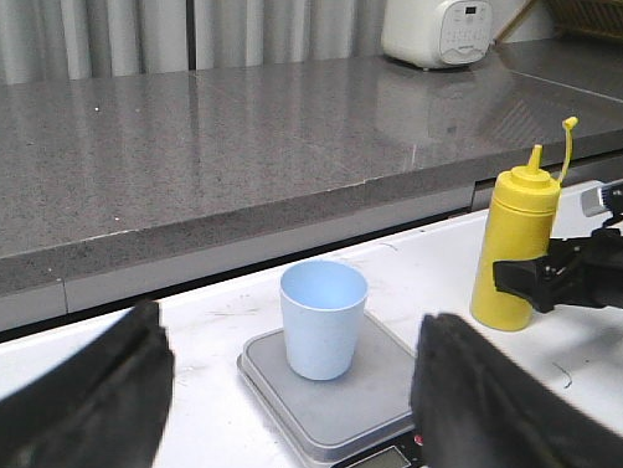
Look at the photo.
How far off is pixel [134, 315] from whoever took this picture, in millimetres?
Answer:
100
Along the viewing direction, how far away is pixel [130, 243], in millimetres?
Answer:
640
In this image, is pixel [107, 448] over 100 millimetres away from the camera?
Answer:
Nope
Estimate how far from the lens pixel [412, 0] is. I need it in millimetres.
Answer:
1284
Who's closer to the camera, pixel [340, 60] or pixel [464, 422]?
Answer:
pixel [464, 422]
